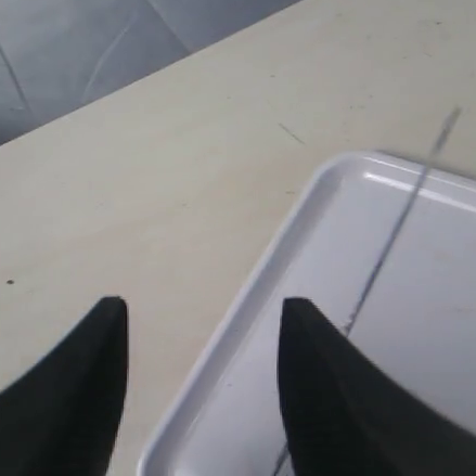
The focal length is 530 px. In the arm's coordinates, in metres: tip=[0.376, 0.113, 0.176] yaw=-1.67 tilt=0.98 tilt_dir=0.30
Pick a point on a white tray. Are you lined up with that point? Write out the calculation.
White tray: pixel (455, 321)
Spot straight below the gripper: (395, 426)
Offset right in the picture: about 0.038 m
Offset up in the picture: about 0.049 m
Picture right, in the arm's axes = (cos(yaw), sin(yaw)) = (cos(-1.67), sin(-1.67)) = (-0.099, -0.995)
Picture up, in the arm's axes = (-sin(yaw), cos(yaw)) = (0.995, -0.099)
Move = offset right * picture right + offset up * picture up = 0.038 * (-0.099, -0.995) + 0.049 * (0.995, -0.099) = (0.045, -0.043) m
Goal = tip + move = (0.376, 0.113) + (0.045, -0.043) = (0.421, 0.070) m
Distance to move = sqrt(0.045^2 + (-0.043)^2) = 0.062 m
Lined up (within 0.02 m)? 0.062 >= 0.02, so no
